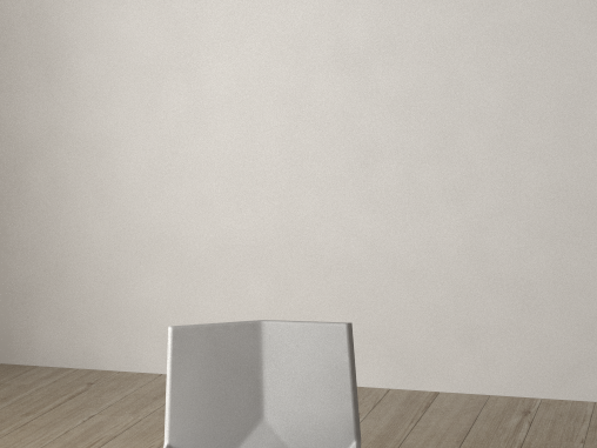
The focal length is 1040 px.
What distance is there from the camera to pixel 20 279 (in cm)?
453

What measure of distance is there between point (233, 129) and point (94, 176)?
0.65 metres

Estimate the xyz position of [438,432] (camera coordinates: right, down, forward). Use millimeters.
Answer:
(478, 708, 3513)

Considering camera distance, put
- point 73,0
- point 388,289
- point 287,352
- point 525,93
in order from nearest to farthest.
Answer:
1. point 287,352
2. point 525,93
3. point 388,289
4. point 73,0

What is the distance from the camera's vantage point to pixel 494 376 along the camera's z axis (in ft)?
12.7

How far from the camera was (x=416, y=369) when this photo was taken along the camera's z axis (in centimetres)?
396

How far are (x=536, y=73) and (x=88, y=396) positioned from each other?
209 centimetres

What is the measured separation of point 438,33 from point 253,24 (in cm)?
72

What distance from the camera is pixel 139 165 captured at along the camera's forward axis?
425cm

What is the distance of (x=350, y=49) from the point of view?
3.86 metres

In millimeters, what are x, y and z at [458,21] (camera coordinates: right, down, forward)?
(574, -724, 3702)

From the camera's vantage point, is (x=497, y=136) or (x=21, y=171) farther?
(x=21, y=171)

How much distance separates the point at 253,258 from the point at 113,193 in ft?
2.13

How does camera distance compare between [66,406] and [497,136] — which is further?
[66,406]

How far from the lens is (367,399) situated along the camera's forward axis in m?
3.90

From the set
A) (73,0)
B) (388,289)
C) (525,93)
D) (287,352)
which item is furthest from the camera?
(73,0)

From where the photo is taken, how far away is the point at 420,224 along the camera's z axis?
3868mm

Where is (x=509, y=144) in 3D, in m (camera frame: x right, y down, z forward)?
(0.76, -0.29, 3.70)

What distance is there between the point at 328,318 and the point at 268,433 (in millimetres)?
1970

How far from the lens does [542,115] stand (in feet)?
12.0

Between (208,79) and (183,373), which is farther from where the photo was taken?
(208,79)

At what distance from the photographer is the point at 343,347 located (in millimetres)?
2054

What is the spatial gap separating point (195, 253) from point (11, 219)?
852 millimetres
